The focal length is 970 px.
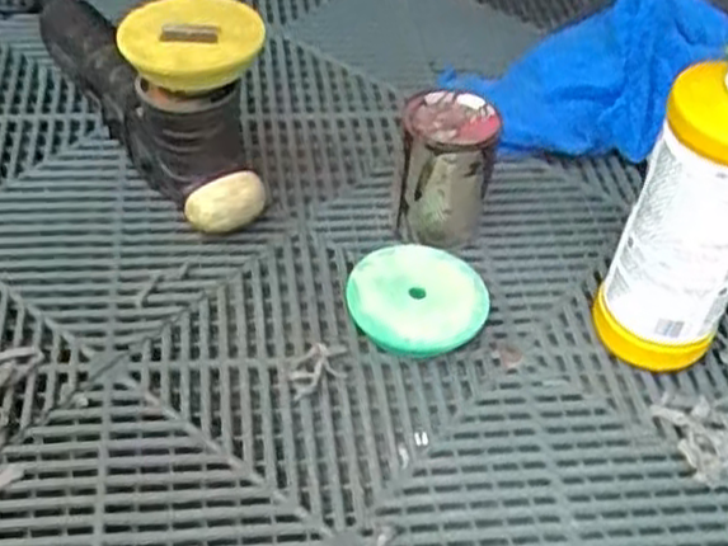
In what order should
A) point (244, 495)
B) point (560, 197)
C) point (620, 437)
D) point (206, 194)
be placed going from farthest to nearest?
point (560, 197) → point (206, 194) → point (620, 437) → point (244, 495)

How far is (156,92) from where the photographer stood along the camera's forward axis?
696 mm

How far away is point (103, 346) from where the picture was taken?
656 millimetres

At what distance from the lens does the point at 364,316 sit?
0.670 metres

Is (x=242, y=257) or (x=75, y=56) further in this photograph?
(x=75, y=56)

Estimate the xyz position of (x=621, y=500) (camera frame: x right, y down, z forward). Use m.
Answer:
(0.160, 0.142, 0.606)

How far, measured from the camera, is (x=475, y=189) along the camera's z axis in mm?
711

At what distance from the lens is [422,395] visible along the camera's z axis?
0.659 metres

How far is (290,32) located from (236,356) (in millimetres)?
433

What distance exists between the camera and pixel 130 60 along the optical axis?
708 millimetres

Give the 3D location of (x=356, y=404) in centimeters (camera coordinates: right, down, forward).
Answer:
(-0.5, 8.8, 65.2)

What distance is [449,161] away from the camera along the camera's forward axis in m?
0.691

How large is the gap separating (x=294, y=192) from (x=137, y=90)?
0.146m

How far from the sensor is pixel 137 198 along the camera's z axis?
757mm

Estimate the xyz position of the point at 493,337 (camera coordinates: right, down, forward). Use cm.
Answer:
(9.2, 4.6, 69.0)

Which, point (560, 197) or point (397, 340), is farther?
point (560, 197)

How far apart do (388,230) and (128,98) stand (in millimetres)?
225

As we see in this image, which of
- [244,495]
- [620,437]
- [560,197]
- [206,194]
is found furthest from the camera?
[560,197]

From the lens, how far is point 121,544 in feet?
1.818

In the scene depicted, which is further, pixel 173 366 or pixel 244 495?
pixel 173 366

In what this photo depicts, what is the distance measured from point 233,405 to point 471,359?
0.170 m

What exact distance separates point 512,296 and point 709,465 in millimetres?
182

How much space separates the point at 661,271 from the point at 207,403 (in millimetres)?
304
